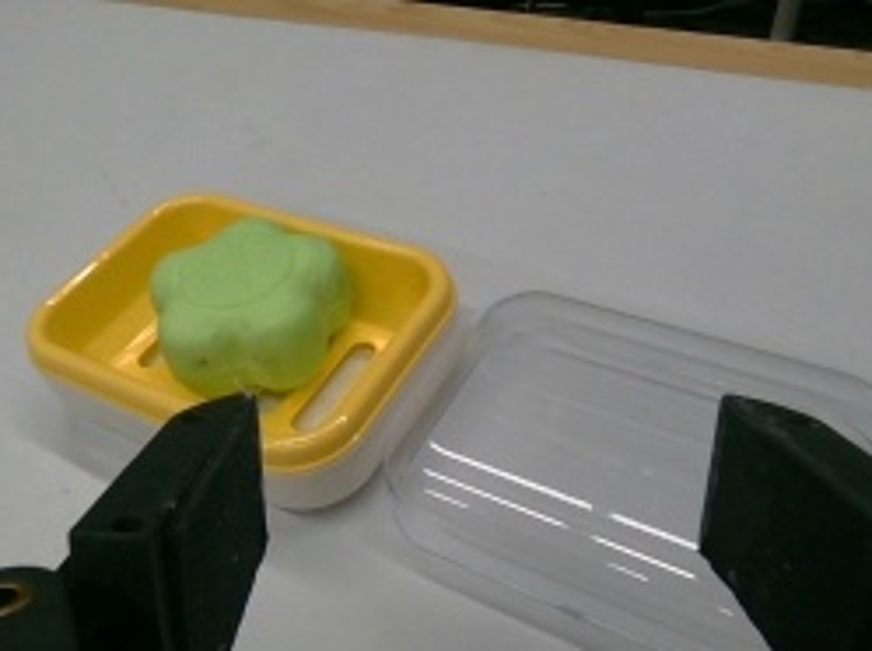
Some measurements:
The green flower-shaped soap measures 2.3 inches across.
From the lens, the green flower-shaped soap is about 9.2 inches away.
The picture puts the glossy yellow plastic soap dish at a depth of 8.3 inches.
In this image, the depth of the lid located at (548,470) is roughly 9.2 inches.
